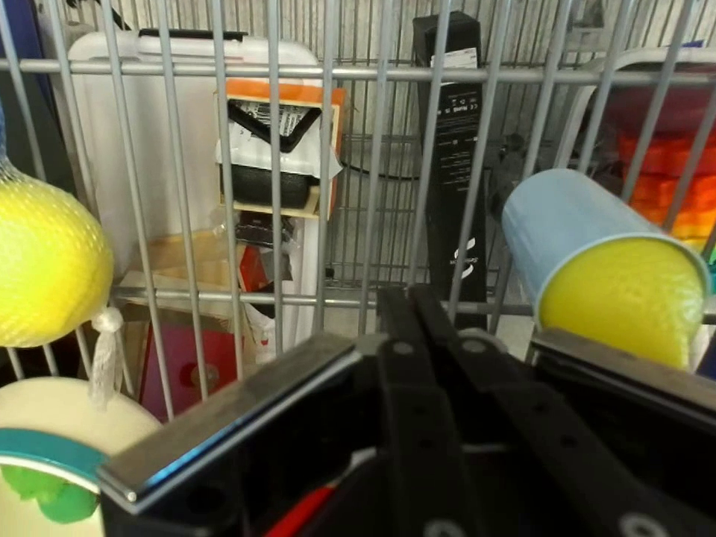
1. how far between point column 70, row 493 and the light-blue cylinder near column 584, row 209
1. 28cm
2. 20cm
1. 28cm
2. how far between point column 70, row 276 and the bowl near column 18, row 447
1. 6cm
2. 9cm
2. 9cm
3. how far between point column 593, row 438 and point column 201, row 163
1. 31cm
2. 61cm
2. 61cm
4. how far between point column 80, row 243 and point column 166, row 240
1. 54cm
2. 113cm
1. 54cm
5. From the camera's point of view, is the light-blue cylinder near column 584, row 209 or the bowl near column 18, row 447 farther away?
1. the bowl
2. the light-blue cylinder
1. the bowl
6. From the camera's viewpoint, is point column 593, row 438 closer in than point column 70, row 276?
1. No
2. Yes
2. Yes
